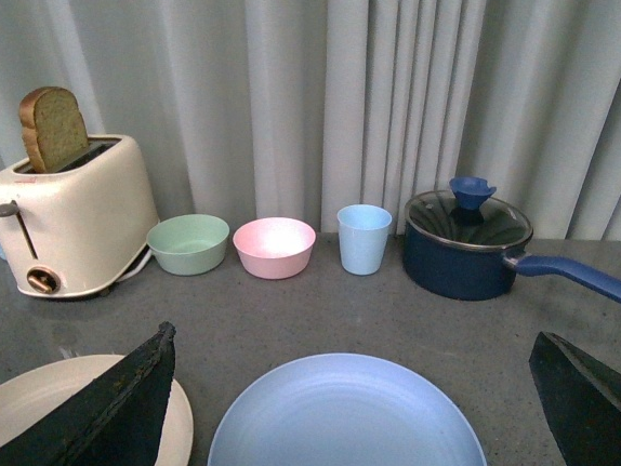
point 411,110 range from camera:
24.2 inches
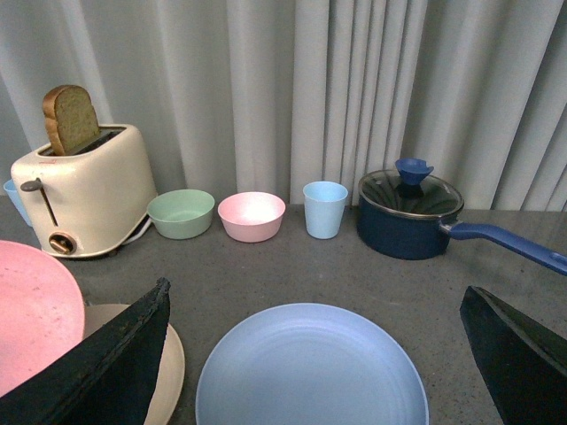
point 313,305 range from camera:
17.4 inches
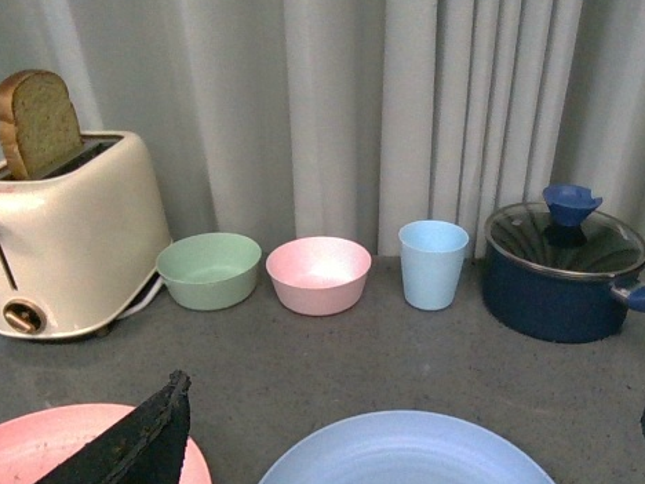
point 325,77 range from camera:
24.0 inches
